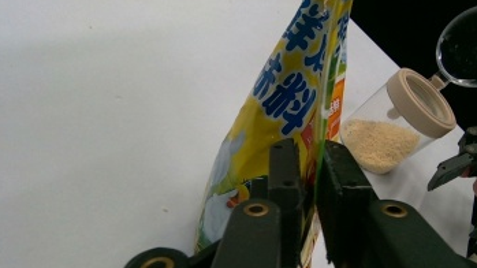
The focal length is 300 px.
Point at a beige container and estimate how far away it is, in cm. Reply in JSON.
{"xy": [403, 118], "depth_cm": 28.2}
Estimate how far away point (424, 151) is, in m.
0.438
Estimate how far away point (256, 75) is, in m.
0.326
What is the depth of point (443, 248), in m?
0.057
